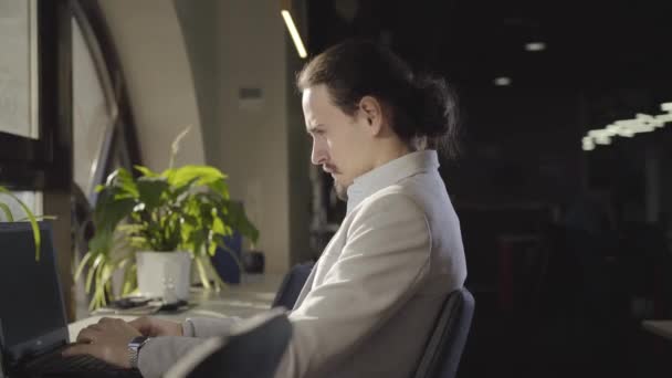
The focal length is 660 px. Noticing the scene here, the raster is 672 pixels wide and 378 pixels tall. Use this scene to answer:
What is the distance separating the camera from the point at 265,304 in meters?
2.45

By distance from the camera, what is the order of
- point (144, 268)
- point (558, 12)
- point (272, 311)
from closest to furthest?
point (272, 311), point (144, 268), point (558, 12)

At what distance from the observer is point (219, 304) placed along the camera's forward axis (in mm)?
2439

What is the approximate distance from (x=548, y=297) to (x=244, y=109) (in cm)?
537

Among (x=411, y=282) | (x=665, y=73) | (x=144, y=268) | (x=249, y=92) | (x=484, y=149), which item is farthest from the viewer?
(x=484, y=149)

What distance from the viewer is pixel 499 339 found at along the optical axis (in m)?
6.07

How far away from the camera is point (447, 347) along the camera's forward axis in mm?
1067

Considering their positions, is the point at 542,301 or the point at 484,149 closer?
the point at 542,301

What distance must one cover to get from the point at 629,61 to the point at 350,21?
4.68 meters

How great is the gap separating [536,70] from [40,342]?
9954mm

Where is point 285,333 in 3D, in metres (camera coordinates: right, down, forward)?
(-0.05, 0.13, 0.60)

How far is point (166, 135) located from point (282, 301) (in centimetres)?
221

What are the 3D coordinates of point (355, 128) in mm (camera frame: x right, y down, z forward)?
(39, -121, 1330)

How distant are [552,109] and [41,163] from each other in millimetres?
9819

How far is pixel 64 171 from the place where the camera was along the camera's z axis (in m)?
2.53

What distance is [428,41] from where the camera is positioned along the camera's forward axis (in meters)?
7.67

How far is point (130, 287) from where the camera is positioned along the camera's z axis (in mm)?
2689

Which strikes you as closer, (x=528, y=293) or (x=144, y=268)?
(x=144, y=268)

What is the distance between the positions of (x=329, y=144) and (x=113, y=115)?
260 centimetres

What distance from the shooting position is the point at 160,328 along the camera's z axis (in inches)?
55.5

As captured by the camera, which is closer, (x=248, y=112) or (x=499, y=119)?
(x=248, y=112)

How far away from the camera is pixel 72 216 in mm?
2676

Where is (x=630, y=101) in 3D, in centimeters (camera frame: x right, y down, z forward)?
(409, -122, 923)
